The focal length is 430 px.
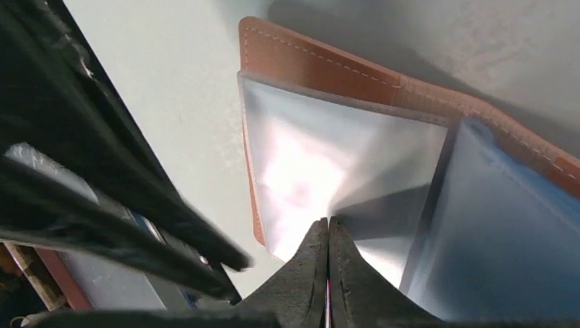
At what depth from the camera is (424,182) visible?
116mm

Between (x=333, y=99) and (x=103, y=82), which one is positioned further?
(x=103, y=82)

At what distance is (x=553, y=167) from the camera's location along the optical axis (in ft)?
0.299

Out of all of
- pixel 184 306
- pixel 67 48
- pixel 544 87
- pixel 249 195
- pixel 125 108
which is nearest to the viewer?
pixel 544 87

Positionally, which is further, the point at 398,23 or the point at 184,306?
the point at 184,306

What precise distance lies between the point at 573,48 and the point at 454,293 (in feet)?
0.249

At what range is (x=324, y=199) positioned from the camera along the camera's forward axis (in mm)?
144

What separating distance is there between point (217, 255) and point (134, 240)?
0.021m

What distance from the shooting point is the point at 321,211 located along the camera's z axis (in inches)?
5.82

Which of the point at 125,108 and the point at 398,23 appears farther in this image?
the point at 125,108

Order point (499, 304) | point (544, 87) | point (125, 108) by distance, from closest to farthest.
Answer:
point (544, 87)
point (499, 304)
point (125, 108)

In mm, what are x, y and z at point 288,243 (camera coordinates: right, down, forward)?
(0, 32, 169)

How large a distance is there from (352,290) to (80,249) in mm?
59

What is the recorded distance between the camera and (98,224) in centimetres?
9.5

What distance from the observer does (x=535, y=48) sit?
87 mm

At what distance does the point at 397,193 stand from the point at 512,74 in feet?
0.151

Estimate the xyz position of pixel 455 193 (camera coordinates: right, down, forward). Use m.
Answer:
(0.044, 0.008, 0.110)

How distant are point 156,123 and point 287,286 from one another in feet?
0.543

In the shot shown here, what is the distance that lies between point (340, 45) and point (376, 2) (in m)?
0.018

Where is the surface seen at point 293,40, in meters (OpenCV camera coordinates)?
(0.002, -0.038, 0.132)

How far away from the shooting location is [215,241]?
0.110m

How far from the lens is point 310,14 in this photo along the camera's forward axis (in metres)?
0.127

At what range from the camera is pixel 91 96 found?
0.140m
